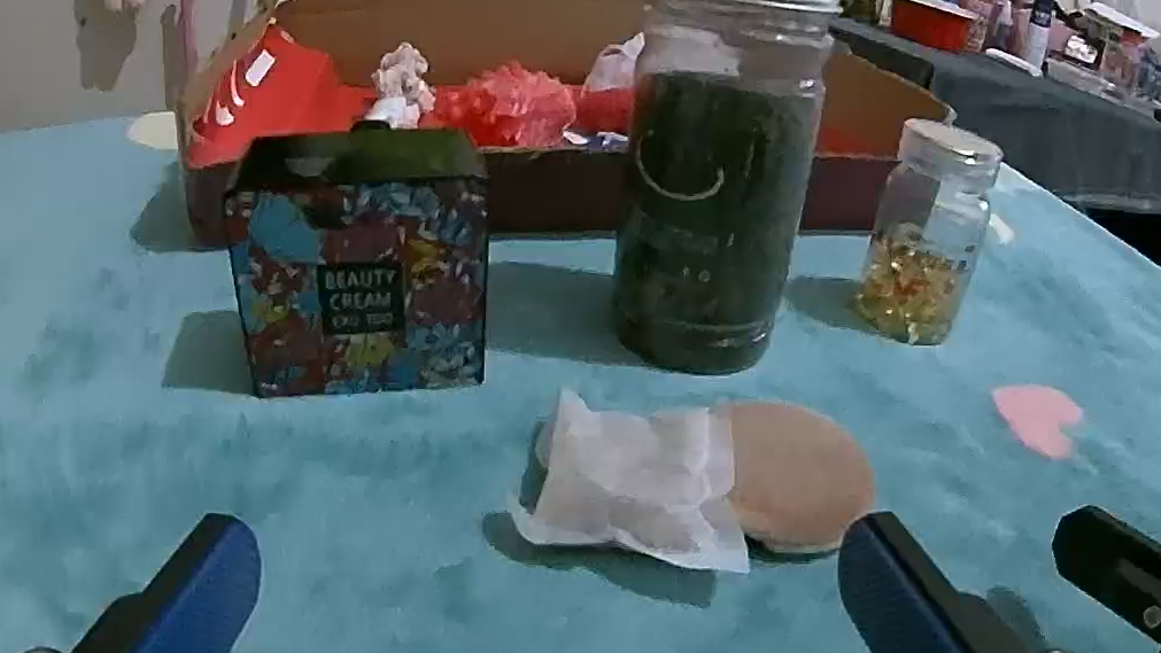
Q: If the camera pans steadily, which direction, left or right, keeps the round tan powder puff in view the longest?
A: right
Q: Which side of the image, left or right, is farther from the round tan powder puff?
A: left
